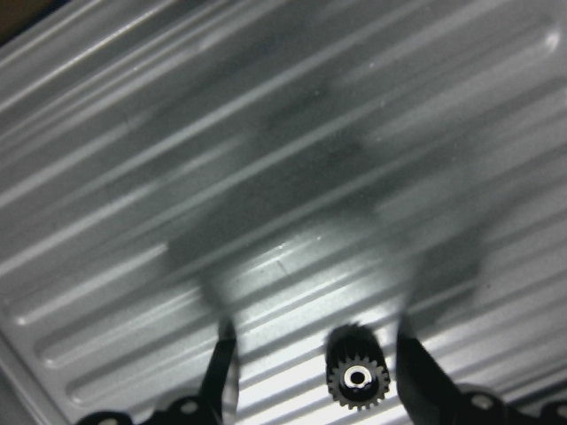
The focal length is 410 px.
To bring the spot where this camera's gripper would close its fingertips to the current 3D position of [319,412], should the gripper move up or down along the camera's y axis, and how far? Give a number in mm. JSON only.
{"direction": "down", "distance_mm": 18}

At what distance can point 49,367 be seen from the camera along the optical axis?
0.156 metres

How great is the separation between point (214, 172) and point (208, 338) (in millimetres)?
62

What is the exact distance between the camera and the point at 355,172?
0.443 feet

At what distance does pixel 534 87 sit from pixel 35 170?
163mm

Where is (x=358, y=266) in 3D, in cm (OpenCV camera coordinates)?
(2.5, 1.9, 14.3)

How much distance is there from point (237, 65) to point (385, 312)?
97 mm

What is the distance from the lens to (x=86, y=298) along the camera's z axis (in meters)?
0.149

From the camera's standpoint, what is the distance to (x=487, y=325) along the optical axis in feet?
0.479

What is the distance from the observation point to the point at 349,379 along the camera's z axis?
143 mm

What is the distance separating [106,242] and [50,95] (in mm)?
51

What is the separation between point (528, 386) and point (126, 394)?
151 mm

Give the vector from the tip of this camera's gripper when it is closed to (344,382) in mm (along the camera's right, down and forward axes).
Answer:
(9, 1, -17)

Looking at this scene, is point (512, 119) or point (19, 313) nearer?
point (512, 119)

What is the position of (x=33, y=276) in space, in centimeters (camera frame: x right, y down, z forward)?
(-9.1, 2.3, 14.7)

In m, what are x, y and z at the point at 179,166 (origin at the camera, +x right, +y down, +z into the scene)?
(-0.035, -0.015, 0.136)

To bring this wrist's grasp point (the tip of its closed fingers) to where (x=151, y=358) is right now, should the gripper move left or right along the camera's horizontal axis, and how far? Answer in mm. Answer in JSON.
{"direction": "left", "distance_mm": 62}

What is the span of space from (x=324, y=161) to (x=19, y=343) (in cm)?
13.2

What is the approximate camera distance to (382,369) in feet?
0.454

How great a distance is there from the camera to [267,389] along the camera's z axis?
0.155m

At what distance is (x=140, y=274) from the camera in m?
0.146

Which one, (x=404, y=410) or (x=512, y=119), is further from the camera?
(x=404, y=410)

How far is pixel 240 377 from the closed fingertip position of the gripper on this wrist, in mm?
29

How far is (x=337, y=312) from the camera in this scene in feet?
0.483

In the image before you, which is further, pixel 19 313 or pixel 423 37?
pixel 19 313
